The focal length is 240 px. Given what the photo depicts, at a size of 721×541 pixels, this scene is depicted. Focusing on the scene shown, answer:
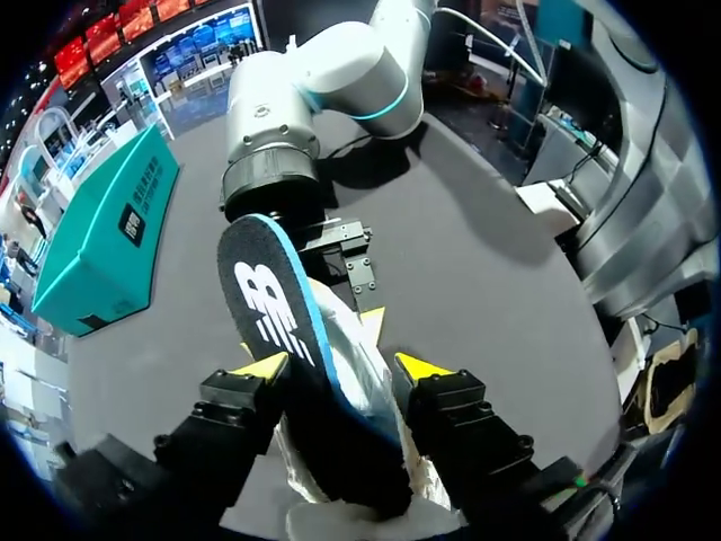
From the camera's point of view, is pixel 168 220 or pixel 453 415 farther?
pixel 168 220

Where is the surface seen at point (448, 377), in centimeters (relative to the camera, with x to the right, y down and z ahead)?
(3.8, 4.3, 8.3)

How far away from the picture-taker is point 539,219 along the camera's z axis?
0.293 metres

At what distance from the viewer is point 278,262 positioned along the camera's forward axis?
10.6cm

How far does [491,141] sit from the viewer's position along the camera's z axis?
169.4 cm

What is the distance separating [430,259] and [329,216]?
14.0 centimetres

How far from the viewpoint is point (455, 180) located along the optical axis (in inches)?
13.18

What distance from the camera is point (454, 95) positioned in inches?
88.49

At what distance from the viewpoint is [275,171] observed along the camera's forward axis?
0.415 ft

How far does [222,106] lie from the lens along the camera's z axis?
2.740 meters

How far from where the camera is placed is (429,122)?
43.7 cm

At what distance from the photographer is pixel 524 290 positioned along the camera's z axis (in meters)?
0.239

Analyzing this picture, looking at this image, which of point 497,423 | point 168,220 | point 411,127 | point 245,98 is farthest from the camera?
point 168,220

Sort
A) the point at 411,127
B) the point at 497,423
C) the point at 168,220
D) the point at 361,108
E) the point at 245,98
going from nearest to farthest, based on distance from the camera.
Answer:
the point at 497,423, the point at 245,98, the point at 361,108, the point at 411,127, the point at 168,220

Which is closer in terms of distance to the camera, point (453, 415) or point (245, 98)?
point (453, 415)

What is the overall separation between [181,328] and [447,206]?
389 mm

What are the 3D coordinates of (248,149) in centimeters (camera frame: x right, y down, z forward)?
(-9.4, -10.8, 18.0)

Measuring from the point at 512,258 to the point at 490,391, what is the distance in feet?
0.559

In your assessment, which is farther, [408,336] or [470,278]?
[470,278]

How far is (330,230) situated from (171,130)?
14.564 feet

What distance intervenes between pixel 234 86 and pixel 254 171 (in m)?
0.194

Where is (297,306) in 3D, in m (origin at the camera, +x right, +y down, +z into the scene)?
(-0.024, 0.016, 0.104)

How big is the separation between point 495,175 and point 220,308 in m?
0.470
